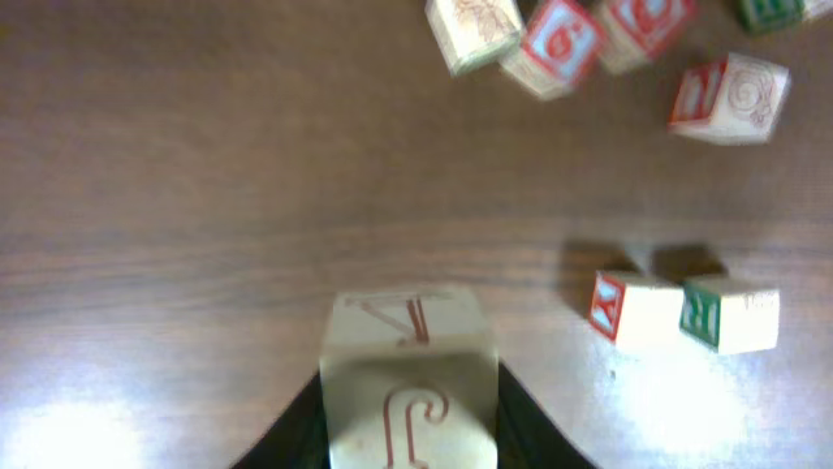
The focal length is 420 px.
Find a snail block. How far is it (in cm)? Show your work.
Location: (409, 356)
Endpoints: (322, 377), (496, 377)
Span in the image = 496 − 322 = 174 px
Real span ≈ 3.3 cm
Distance from the camera = focal length × real span / span in the image = 420 × 3.3 / 174 = 8.0 cm
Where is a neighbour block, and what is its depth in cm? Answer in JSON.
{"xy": [733, 306], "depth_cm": 20.4}
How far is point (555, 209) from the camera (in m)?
0.22
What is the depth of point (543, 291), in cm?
22.9
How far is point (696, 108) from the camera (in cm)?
20.0
